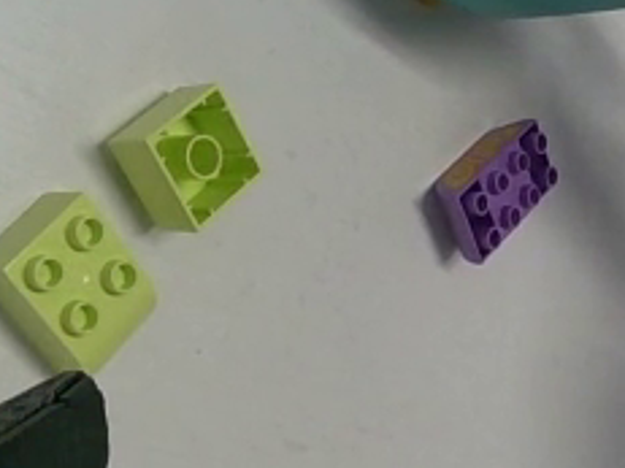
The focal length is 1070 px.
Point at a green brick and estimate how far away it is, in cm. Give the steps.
Pixel: (58, 271)
Opposite edges: (16, 222), (121, 342)
Size in the image = √((121 − 16)² + (342 − 222)²) = 159 px
True size ≈ 4.3 cm
Distance = focal length × true size / size in the image = 1070 × 4.3 / 159 = 28.9 cm
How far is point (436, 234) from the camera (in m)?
0.428
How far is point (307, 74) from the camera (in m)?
0.369
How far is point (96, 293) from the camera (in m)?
0.287
